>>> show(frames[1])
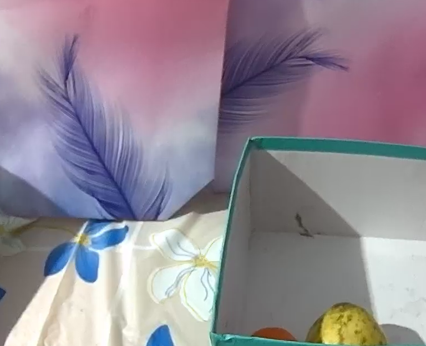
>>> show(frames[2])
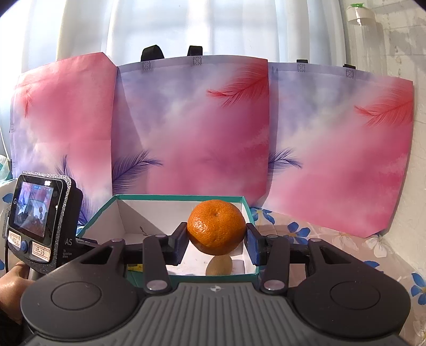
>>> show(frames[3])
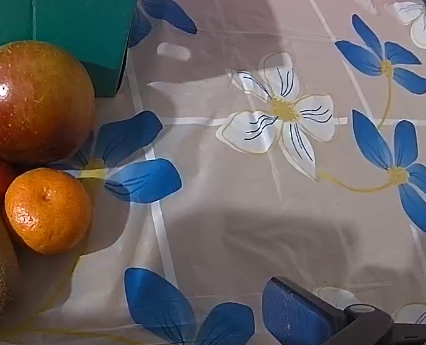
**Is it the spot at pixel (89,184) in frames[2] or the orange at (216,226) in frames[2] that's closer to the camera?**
orange at (216,226) in frames[2]

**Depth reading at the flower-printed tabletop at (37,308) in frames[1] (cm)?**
35.3

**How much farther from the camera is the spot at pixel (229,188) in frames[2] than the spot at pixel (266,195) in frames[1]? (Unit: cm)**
12.9

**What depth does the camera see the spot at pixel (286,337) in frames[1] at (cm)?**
27.2

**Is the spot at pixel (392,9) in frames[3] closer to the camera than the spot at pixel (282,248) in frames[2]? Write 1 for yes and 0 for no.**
0

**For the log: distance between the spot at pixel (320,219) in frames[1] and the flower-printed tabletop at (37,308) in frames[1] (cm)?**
28.8

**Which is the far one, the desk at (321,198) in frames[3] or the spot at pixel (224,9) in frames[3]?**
spot at pixel (224,9) in frames[3]

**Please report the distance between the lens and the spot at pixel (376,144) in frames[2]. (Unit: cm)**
33.4

